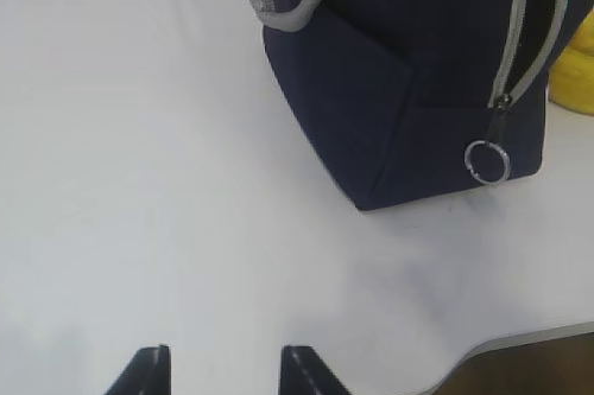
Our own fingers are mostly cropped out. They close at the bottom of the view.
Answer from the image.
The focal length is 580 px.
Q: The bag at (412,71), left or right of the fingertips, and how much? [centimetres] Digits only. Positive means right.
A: +10.8
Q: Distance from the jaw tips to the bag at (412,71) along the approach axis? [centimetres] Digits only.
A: 24.0
